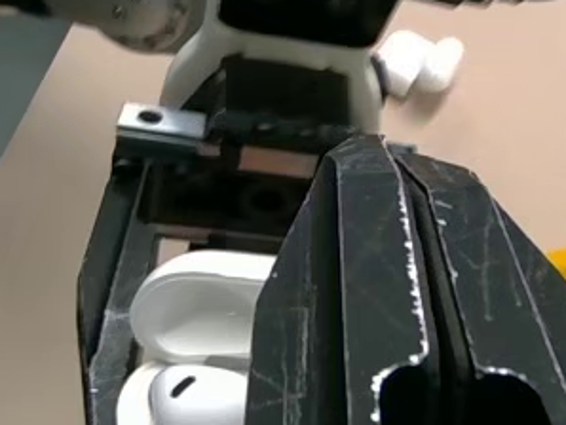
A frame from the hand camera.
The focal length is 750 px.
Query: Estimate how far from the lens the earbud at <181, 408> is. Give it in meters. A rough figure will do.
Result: 0.12 m.
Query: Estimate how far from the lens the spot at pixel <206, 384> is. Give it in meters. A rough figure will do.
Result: 0.12 m.
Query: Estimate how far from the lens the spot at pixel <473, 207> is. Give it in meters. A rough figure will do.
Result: 0.07 m.
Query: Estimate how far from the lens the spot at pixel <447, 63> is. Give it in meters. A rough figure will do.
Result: 0.45 m.
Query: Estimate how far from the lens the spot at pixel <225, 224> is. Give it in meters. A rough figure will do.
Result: 0.18 m.
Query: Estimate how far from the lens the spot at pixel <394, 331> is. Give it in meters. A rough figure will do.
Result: 0.06 m.
